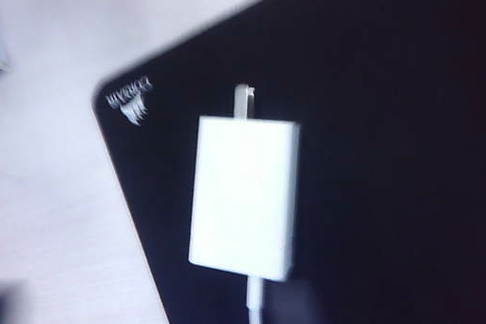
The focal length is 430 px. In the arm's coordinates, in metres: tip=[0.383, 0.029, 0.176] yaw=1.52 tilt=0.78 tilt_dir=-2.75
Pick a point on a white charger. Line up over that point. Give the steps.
White charger: at (245, 184)
Where the gripper would land: (267, 232)
Offset right in the image ≈ -0.010 m
Offset up in the image ≈ 0.021 m
Image right, in the arm's axes = (cos(yaw), sin(yaw)) = (cos(1.52), sin(1.52)) = (0.051, 0.999)
Image up, in the arm's axes = (-sin(yaw), cos(yaw)) = (-0.999, 0.051)
Move = offset right × image right + offset up × image up = -0.010 × (0.051, 0.999) + 0.021 × (-0.999, 0.051) = (-0.021, -0.009) m
New position = tip + move = (0.383, 0.029) + (-0.021, -0.009) = (0.362, 0.020) m
Length of the move = √((-0.021)² + (-0.009)²) = 0.023 m
Lined up before the move (within 0.02 m)? 0.023 ≥ 0.02, so no
